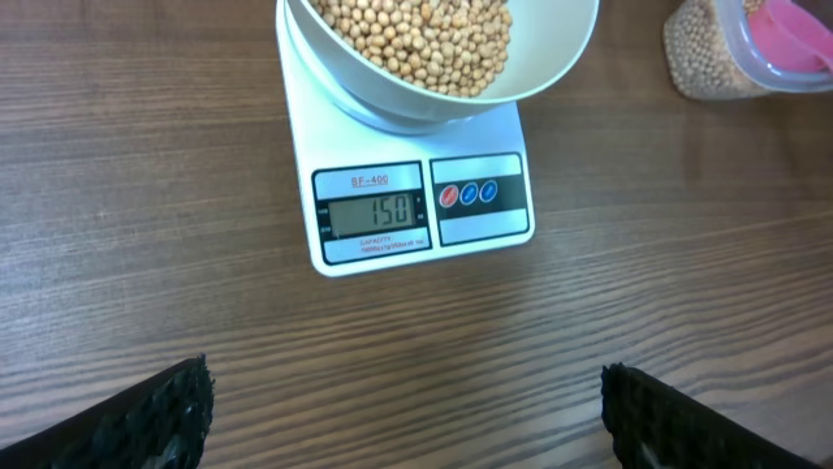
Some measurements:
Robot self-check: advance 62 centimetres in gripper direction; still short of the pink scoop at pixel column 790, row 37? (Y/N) N
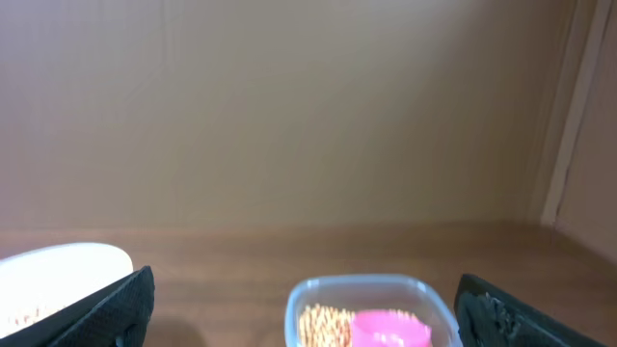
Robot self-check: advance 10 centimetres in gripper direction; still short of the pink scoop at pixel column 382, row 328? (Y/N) Y
